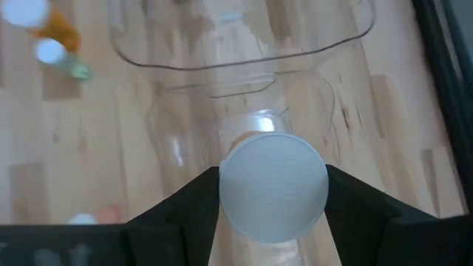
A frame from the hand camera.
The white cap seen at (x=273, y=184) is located 1.5 cm from the end effector's fingertips.
